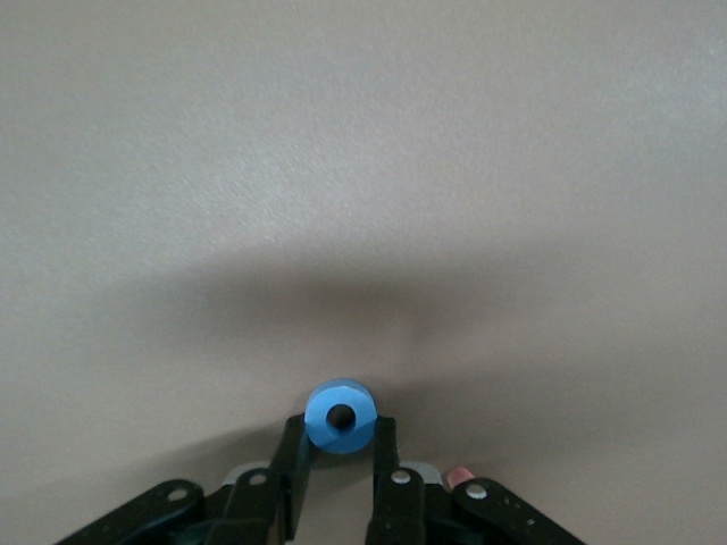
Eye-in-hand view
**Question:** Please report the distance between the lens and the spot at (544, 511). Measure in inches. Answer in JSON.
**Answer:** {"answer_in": 6.7}

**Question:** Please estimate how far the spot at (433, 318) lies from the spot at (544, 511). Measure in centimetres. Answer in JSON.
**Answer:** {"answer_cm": 8.9}

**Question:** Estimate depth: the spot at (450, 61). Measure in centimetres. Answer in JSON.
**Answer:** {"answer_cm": 15.5}

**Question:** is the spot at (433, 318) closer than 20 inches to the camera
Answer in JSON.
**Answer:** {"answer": true}

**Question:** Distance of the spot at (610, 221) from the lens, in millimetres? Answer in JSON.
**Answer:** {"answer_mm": 164}

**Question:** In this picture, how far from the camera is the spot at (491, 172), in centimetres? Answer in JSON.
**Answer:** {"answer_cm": 15.9}

